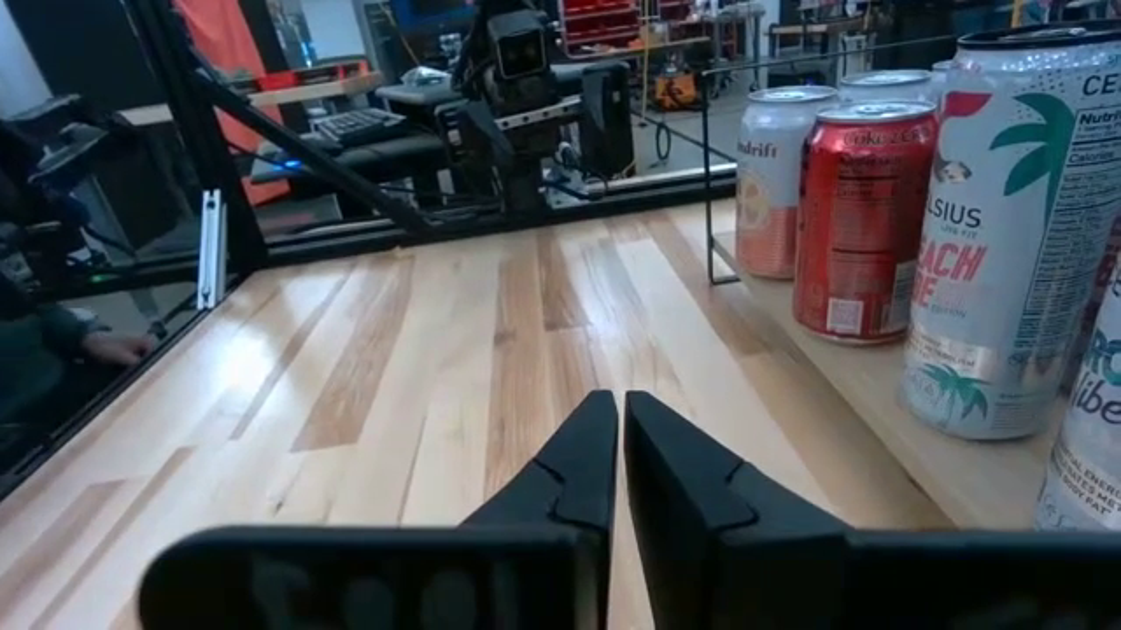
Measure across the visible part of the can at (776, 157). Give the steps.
True size: about 12.6 cm
Edges: (748, 271), (795, 86)
Size in the image = sqrt((795 - 748)^2 + (271 - 86)^2) = 191 px
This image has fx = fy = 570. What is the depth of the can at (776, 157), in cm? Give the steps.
Depth = focal length * true size / size in the image = 570 * 12.6 / 191 = 37.6 cm
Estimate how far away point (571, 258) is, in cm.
60.3
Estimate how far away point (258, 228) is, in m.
0.73
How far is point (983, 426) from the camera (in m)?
0.24
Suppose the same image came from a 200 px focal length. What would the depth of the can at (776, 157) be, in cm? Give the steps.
Depth = focal length * true size / size in the image = 200 * 12.6 / 191 = 13.2 cm
